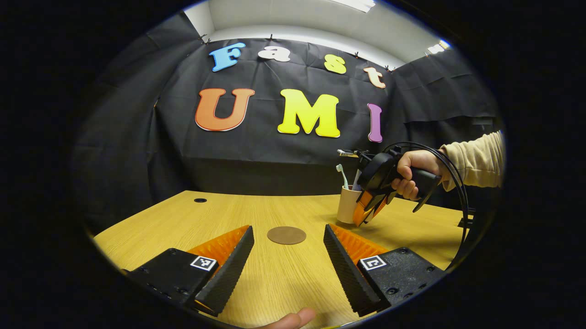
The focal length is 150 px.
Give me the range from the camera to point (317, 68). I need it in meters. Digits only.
0.733
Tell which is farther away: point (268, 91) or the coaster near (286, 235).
point (268, 91)
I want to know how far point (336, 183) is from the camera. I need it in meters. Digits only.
0.769
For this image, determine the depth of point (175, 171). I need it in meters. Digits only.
0.532
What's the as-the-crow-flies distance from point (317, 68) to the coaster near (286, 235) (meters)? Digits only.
1.023
